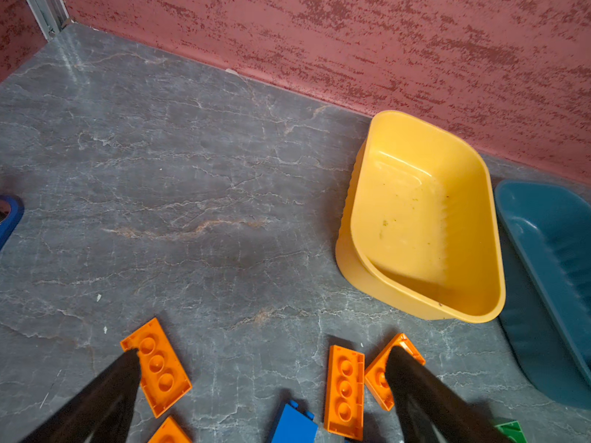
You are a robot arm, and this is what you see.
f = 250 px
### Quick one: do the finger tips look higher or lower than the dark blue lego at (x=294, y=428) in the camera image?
higher

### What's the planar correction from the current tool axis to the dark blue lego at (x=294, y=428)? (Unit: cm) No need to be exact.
right by 3 cm and down by 15 cm

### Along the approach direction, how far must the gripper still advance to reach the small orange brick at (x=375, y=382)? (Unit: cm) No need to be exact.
9 cm

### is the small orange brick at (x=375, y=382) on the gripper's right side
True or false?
true

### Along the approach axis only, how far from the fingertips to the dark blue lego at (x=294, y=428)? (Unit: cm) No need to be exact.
5 cm

